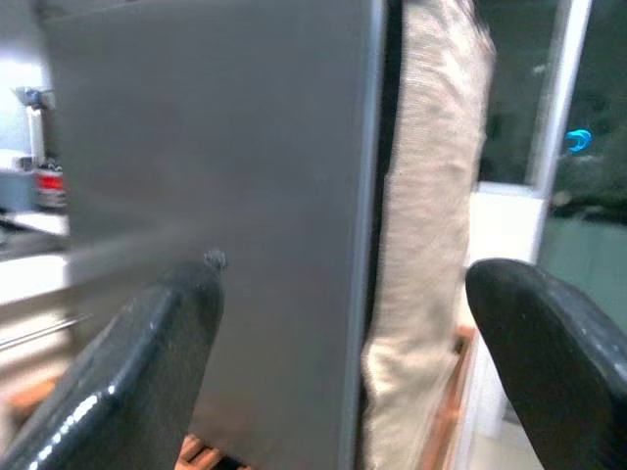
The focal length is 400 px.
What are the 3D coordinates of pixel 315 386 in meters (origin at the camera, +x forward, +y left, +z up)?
(0.335, 0.003, -0.121)

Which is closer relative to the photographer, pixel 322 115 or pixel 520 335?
pixel 520 335

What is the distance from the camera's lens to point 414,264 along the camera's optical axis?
34.8 cm

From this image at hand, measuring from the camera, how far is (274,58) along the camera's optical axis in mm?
290

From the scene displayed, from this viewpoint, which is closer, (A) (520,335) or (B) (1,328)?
(A) (520,335)

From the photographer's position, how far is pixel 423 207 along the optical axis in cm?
33.8

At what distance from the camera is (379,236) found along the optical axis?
0.302 metres

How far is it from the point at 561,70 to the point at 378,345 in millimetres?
1064

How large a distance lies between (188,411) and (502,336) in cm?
6.5

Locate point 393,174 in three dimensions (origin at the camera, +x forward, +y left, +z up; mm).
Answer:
(297, -55, 49)

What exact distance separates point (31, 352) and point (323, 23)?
55.5 centimetres

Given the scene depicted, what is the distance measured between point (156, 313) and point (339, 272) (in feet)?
0.791

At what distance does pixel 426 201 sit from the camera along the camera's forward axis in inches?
13.33

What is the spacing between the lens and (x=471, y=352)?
761mm

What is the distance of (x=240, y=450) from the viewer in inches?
15.76

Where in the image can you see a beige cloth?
[431,224]

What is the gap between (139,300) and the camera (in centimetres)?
7.2

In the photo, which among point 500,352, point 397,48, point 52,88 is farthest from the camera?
point 52,88
